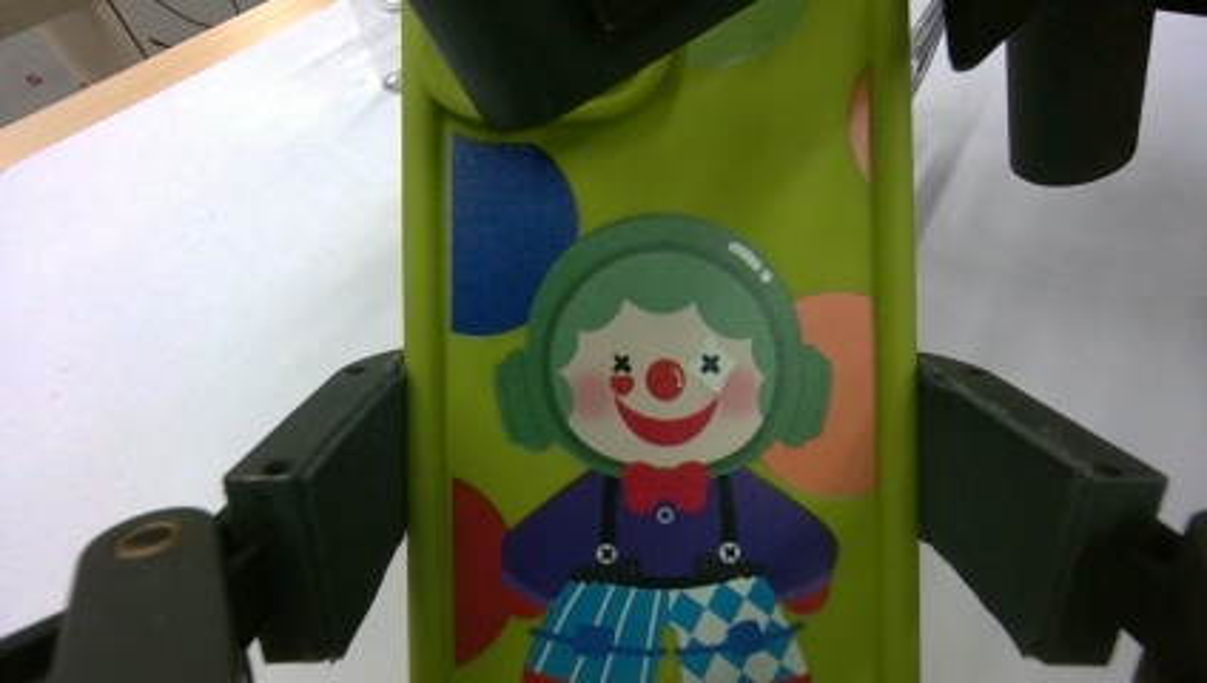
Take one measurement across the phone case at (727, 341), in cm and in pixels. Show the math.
Real size ≈ 6.5 cm
Endpoints: (408, 345), (912, 340)
Size in pixels = √((912 − 408)² + (345 − 340)²) = 504 px
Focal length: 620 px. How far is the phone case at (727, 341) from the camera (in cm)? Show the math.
Depth = focal length × real size / size in pixels = 620 × 6.5 / 504 = 8.0 cm
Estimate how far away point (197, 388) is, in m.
0.212
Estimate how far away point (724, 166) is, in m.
0.079
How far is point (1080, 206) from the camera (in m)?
0.247
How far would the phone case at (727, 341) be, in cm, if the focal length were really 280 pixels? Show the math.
Depth = focal length × real size / size in pixels = 280 × 6.5 / 504 = 3.6 cm
